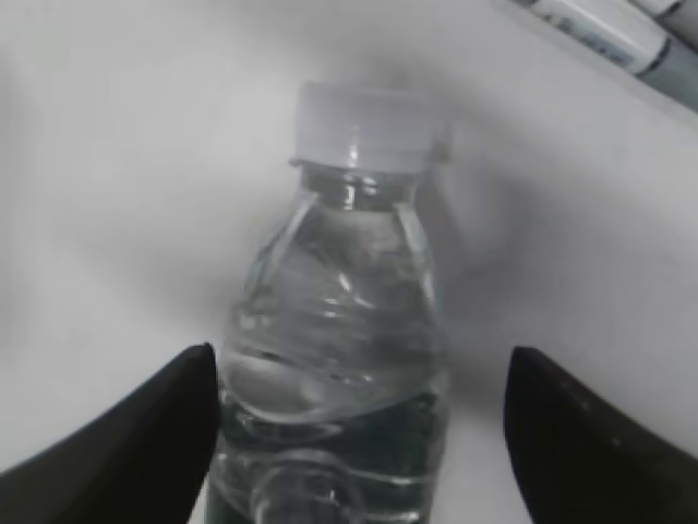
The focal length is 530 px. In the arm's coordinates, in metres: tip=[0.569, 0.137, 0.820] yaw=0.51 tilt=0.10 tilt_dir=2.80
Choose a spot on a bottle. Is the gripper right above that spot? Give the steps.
Bottle: pixel (339, 329)
Going straight down, the gripper lands at: (365, 358)
Error right in the picture ≈ -0.006 m
Error up in the picture ≈ 0.007 m
Picture right, in the arm's axes = (cos(yaw), sin(yaw)) = (cos(0.51), sin(0.51)) = (0.873, 0.488)
Picture up, in the arm's axes = (-sin(yaw), cos(yaw)) = (-0.488, 0.873)
Move = error right * picture right + error up * picture up = -0.006 * (0.873, 0.488) + 0.007 * (-0.488, 0.873) = (-0.009, 0.003) m
Target = tip + move = (0.569, 0.137) + (-0.009, 0.003) = (0.560, 0.140) m
Length of the move = sqrt((-0.009)^2 + 0.003^2) = 0.009 m
Lined up (within 0.02 m)? 0.009 < 0.02, so yes
